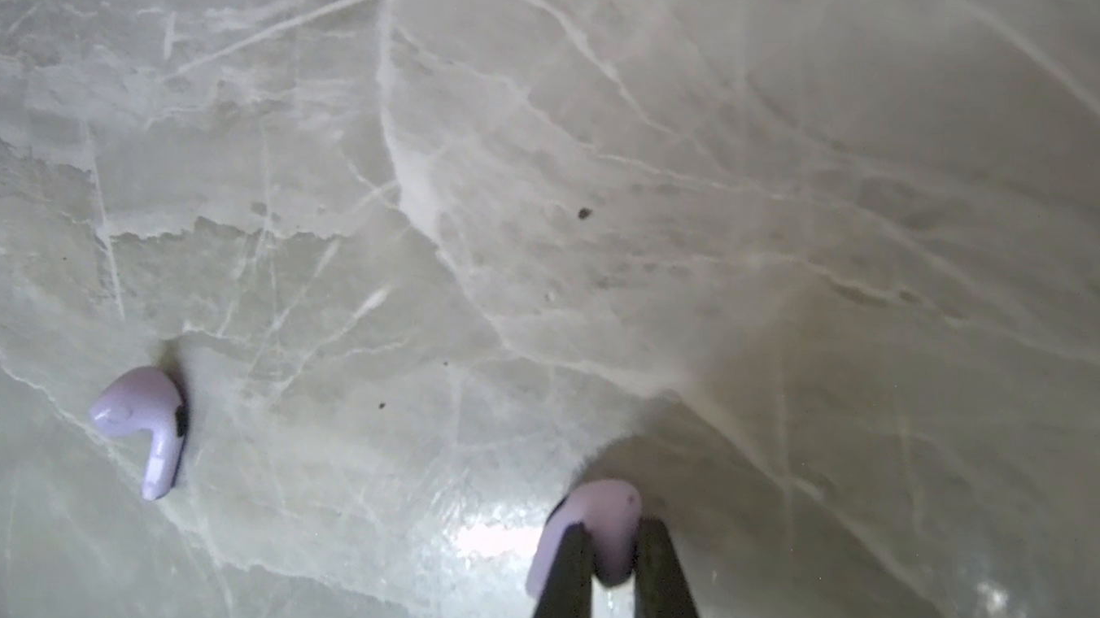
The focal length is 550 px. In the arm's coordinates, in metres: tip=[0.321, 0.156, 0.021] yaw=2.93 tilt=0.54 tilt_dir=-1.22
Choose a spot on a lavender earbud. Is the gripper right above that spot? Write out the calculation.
Lavender earbud: at (142, 402)
Where the gripper would land: (614, 539)
Gap right in the picture ≈ -0.119 m
Gap up in the picture ≈ 0.013 m
Picture right, in the arm's axes = (cos(yaw), sin(yaw)) = (cos(2.93), sin(2.93)) = (-0.978, 0.210)
Picture up, in the arm's axes = (-sin(yaw), cos(yaw)) = (-0.210, -0.978)
Move = gap right × picture right + gap up × picture up = -0.119 × (-0.978, 0.210) + 0.013 × (-0.210, -0.978) = (0.114, -0.038) m
Goal = tip + move = (0.321, 0.156) + (0.114, -0.038) = (0.435, 0.118) m
Length of the move = √(0.114² + (-0.038)²) = 0.120 m
Lined up (within 0.02 m)? 0.120 ≥ 0.02, so no
